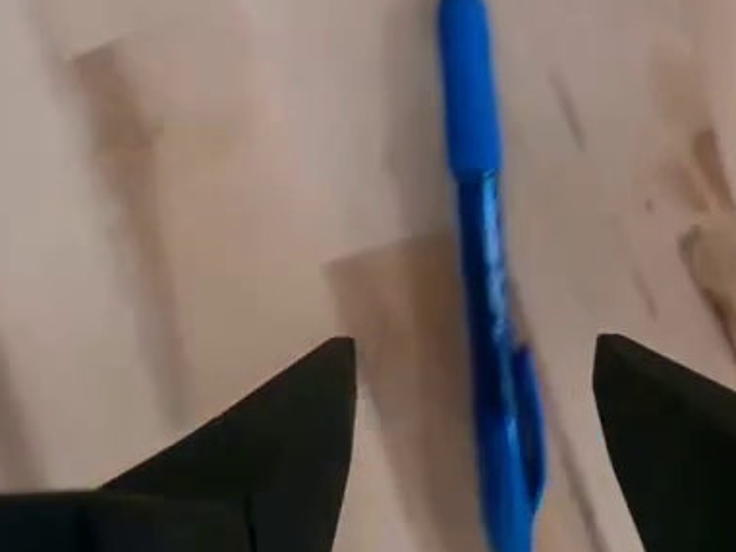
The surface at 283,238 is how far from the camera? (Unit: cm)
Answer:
14.8 centimeters
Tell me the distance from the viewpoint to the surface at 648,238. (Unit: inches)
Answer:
5.1 inches
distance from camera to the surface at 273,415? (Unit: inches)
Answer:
2.9 inches
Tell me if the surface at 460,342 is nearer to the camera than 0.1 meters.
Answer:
No
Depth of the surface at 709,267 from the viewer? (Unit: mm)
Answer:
126 millimeters
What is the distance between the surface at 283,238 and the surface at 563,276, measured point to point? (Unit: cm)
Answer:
6.5 centimeters
